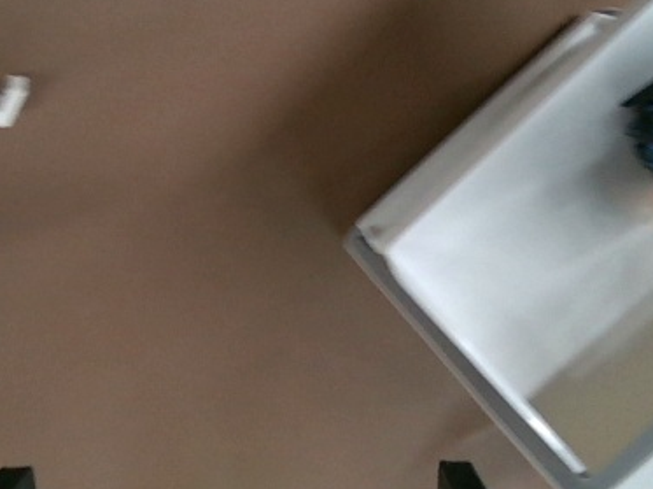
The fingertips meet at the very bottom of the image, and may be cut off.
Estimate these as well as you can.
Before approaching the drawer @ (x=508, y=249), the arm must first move 12 centimeters right and 3 centimeters up.
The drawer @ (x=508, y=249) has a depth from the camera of 34 centimeters.
